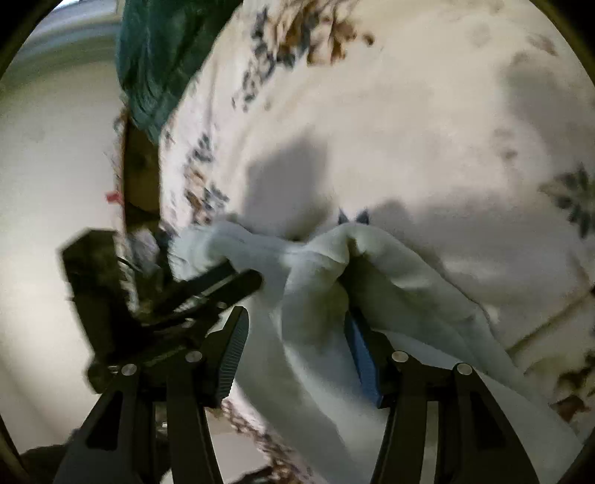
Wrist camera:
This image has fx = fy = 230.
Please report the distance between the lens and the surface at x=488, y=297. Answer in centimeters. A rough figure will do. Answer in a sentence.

From the viewpoint of this photo, the surface at x=488, y=297 is 9 centimeters away.

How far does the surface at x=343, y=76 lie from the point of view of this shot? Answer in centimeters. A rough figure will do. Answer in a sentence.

From the lens, the surface at x=343, y=76 is about 15 centimeters away.

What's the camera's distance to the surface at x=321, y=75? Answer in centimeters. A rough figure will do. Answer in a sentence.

The camera sees the surface at x=321, y=75 at a depth of 17 centimeters.

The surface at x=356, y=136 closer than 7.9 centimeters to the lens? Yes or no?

No

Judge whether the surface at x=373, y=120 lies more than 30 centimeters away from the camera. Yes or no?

No

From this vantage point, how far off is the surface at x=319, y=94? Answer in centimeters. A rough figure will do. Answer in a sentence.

The estimated depth of the surface at x=319, y=94 from the camera is 17 centimeters.

